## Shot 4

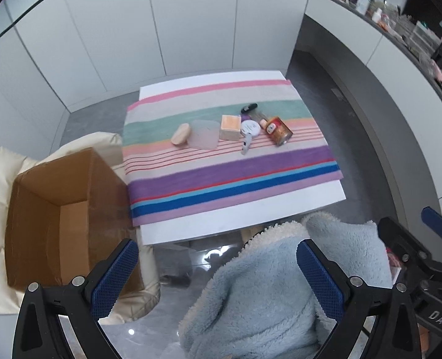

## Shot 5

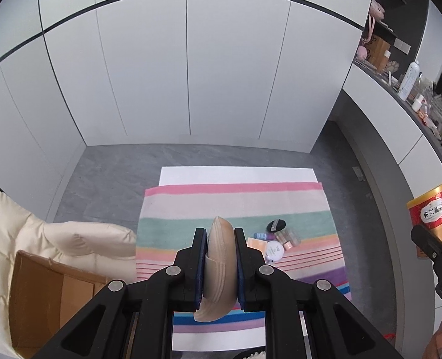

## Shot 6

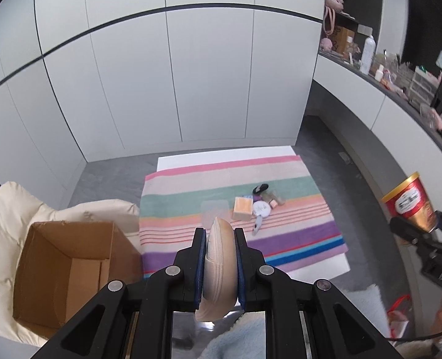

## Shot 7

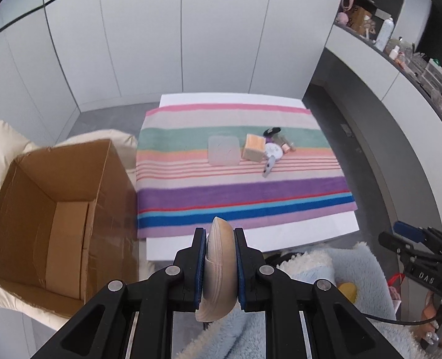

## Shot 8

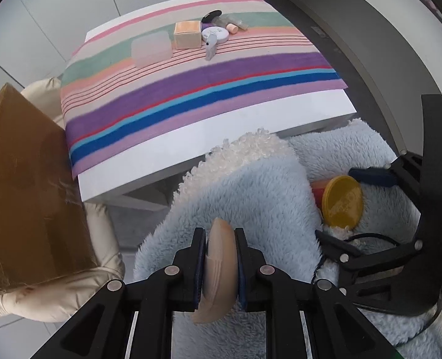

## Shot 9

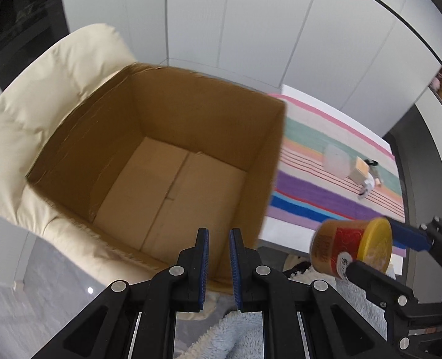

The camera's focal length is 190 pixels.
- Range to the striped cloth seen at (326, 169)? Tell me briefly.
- 44.8 cm from the camera.
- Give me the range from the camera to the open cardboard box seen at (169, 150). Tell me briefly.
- Its depth is about 45.3 cm.
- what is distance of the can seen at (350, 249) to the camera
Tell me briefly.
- The can seen at (350, 249) sits about 10.7 cm away.
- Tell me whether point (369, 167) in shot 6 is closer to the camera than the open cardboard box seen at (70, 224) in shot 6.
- no
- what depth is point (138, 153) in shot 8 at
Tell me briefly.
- 26.9 cm from the camera.
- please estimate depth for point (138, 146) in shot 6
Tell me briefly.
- About 136.8 cm.
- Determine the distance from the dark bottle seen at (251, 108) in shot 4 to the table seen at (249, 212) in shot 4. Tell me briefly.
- It's about 29.7 cm.
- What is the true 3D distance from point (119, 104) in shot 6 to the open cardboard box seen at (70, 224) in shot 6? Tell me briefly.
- 102.8 cm
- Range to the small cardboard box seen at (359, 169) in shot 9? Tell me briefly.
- 41.1 cm from the camera.
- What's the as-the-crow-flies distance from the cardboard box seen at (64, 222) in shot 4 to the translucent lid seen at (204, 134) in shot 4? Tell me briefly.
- They're about 51.6 cm apart.
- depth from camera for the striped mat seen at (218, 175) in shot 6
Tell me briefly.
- About 65.4 cm.
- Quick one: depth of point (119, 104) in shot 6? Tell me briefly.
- I'd estimate 107.5 cm.
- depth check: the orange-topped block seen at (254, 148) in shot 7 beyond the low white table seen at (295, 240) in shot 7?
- yes
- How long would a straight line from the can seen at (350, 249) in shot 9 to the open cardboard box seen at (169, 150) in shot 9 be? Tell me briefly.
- That's roughly 42.9 cm.
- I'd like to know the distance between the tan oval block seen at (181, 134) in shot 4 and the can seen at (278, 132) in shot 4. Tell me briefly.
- It comes to 25.2 cm.
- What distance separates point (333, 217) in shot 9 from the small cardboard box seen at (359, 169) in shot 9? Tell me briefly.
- Roughly 15.9 cm.
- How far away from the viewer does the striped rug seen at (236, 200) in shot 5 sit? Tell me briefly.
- Maybe 56.3 cm.
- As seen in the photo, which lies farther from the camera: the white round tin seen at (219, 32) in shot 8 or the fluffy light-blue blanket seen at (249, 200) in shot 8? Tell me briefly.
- That's the white round tin.
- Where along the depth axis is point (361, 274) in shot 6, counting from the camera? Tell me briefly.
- It's about 78.3 cm away.
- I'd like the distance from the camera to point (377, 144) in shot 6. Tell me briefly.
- Roughly 111.8 cm.
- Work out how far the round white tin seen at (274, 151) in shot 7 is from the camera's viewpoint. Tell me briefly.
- About 50.1 cm.
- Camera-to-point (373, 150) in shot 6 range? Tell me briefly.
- I'd say 116.5 cm.
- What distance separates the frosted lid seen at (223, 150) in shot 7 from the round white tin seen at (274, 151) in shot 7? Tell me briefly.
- roughly 13.9 cm
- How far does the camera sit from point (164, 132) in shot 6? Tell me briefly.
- Its depth is about 130.5 cm.
